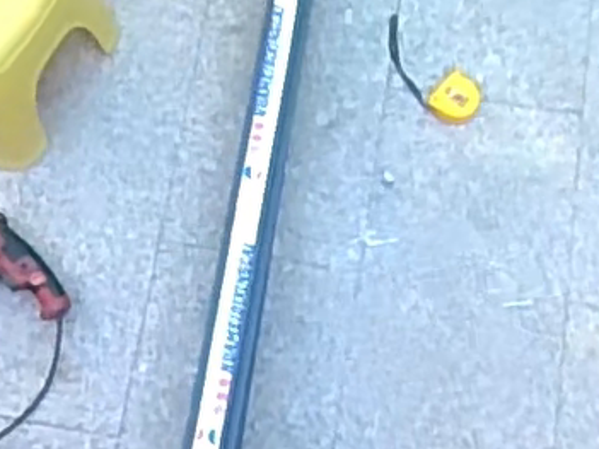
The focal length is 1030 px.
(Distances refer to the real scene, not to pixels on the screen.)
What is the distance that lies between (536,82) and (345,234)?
393mm

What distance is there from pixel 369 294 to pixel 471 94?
35.4 centimetres

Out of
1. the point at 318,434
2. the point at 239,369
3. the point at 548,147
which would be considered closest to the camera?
the point at 239,369

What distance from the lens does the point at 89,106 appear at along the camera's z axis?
62.49 inches

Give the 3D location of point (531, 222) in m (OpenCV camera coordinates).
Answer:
(0.340, -0.002, 1.550)

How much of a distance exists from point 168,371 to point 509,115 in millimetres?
649

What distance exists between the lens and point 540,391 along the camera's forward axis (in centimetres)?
145.8

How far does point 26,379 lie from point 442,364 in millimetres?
589

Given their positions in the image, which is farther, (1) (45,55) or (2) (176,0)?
(2) (176,0)

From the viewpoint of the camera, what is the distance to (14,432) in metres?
1.402

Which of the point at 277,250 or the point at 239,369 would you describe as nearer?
the point at 239,369

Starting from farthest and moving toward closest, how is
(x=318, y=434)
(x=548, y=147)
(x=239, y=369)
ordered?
(x=548, y=147)
(x=318, y=434)
(x=239, y=369)

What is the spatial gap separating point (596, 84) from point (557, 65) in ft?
0.216

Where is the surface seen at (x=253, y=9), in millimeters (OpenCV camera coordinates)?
(-74, -340, 1650)

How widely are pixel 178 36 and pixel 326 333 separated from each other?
1.744ft

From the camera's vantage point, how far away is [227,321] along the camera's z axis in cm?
129.3

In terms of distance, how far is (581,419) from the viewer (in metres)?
1.451

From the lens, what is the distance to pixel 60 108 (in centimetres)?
158.5

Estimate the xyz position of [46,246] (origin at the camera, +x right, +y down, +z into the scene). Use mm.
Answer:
(-372, 32, 1500)

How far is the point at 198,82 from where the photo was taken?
160.8 cm

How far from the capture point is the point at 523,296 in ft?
4.939

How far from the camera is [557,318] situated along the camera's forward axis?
149.6cm

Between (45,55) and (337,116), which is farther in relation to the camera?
(337,116)
